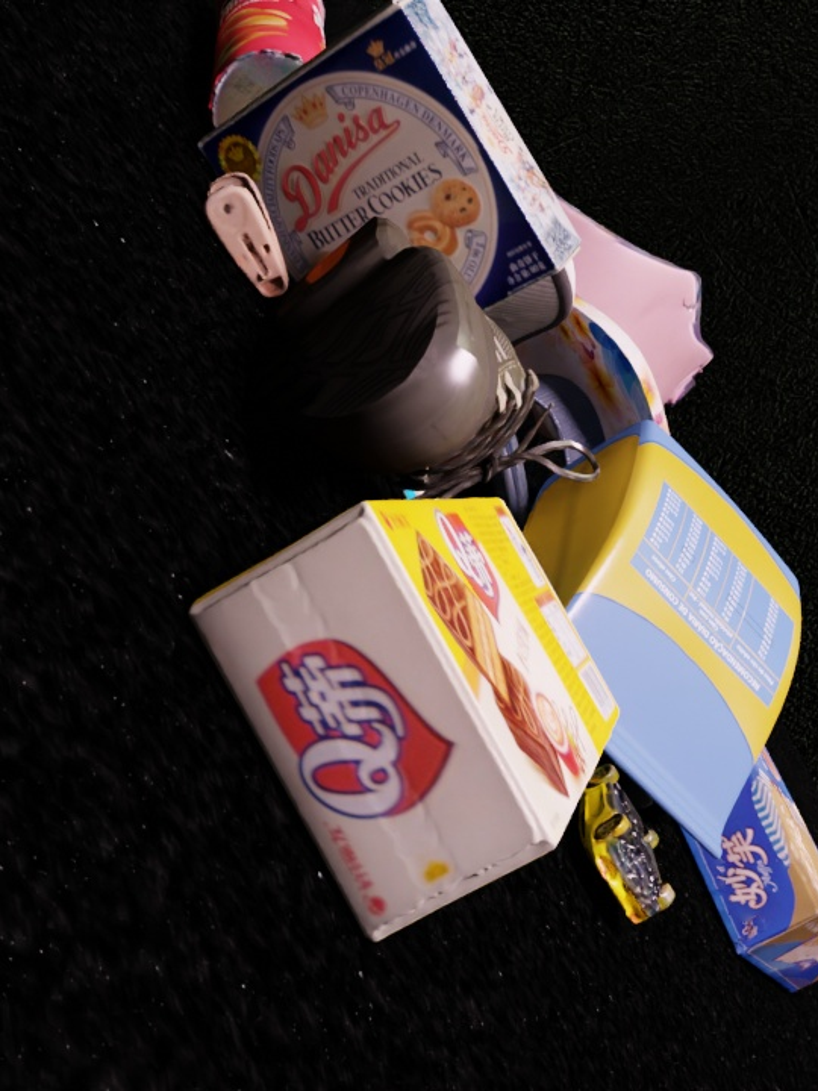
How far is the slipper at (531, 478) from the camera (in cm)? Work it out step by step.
Edge pixels: (493, 488), (587, 394)
Real size across the view ≈ 9.2 cm
Apparent size = √((587 - 493)² + (488 - 394)²) = 133 px
Focal length ≈ 1390 px
Distance = focal length × real size / apparent size = 1390 × 9.2 / 133 = 96.2 cm
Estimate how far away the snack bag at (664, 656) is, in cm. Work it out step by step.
Edge pixels: (543, 488), (758, 759)
Real size across the view ≈ 19.4 cm
Apparent size = √((758 - 543)² + (759 - 488)²) = 346 px
Distance = focal length × real size / apparent size = 1390 × 19.4 / 346 = 77.9 cm
